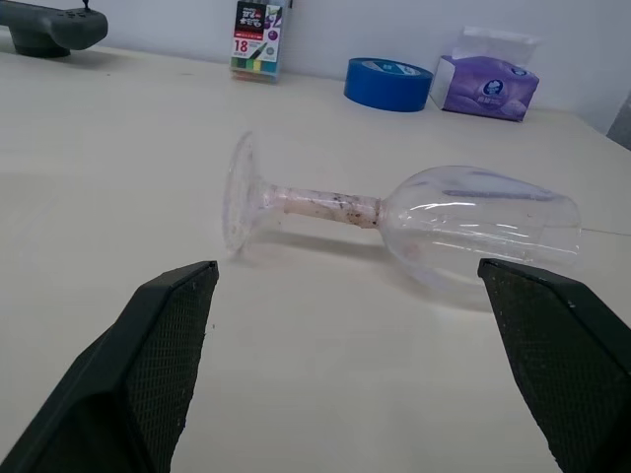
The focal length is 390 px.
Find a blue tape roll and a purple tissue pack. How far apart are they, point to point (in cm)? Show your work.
Blue tape roll: pixel (382, 84), depth ≈ 50.5 cm
Purple tissue pack: pixel (483, 86), depth ≈ 52.5 cm
Gap in the image plane ≈ 14.2 cm
Depth gap = 52.5 - 50.5 = 2.0 cm
Total distance = sqrt(gap in the image plane^2 + depth gap^2) = sqrt(14.2^2 + 2.0^2) = 14.3 cm
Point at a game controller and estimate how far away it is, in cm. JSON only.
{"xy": [44, 32], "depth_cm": 47.6}
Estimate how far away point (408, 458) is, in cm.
13.2
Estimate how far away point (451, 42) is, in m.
0.593
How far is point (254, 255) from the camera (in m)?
0.219
